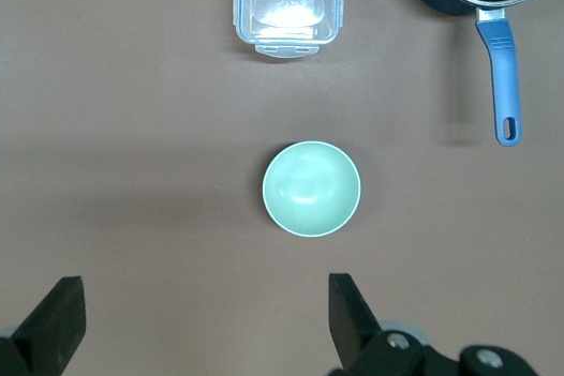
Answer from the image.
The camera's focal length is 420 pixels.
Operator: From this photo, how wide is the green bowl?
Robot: 13.8 cm
